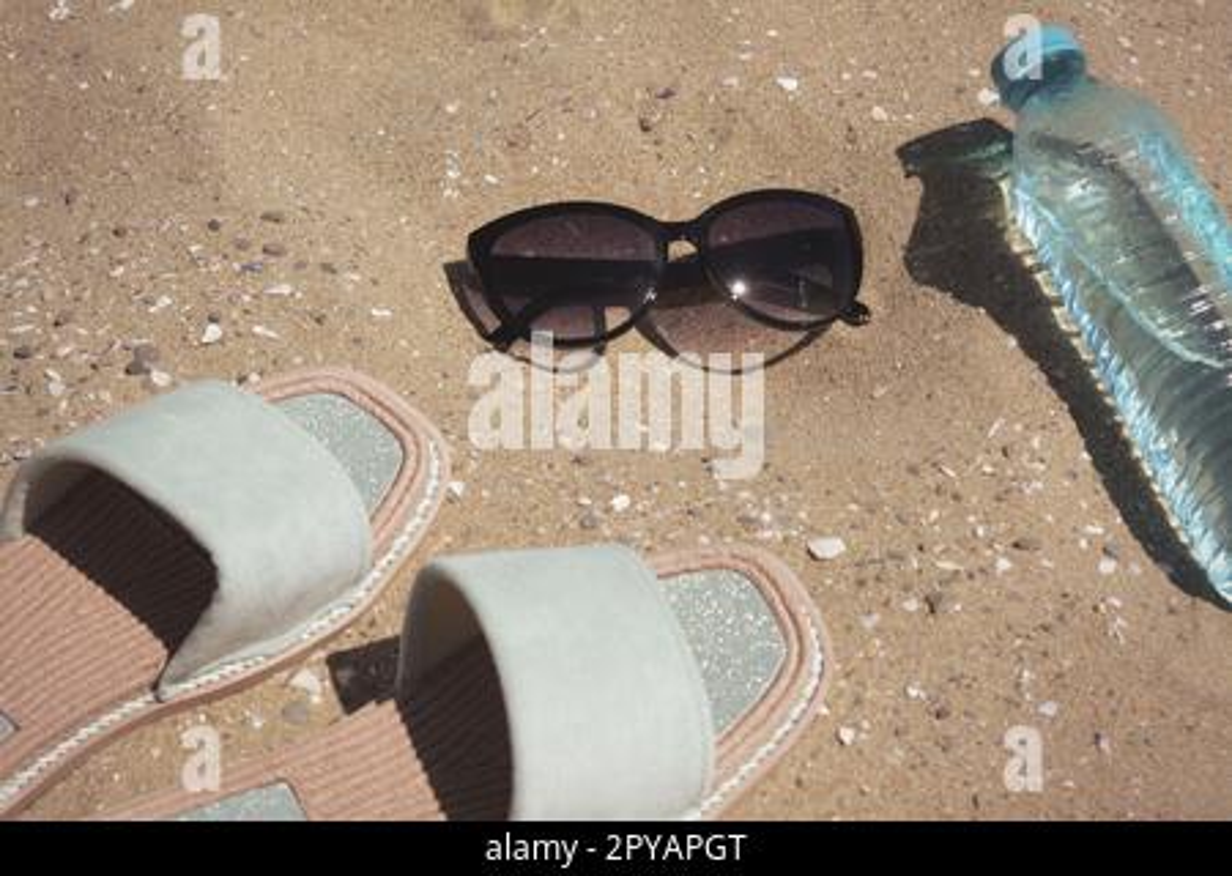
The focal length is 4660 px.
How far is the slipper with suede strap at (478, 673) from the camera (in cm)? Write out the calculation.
Opposite edges: (105, 819), (819, 614)
True size: about 25.3 cm
Apparent size = sqrt((819 - 105)^2 + (819 - 614)^2) = 743 px
Depth = focal length * true size / apparent size = 4660 * 25.3 / 743 = 158.7 cm
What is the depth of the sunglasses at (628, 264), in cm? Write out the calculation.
Opposite edges: (475, 282), (864, 252)
True size: about 14.4 cm
Apparent size = sqrt((864 - 475)^2 + (282 - 252)^2) = 390 px
Depth = focal length * true size / apparent size = 4660 * 14.4 / 390 = 172.1 cm
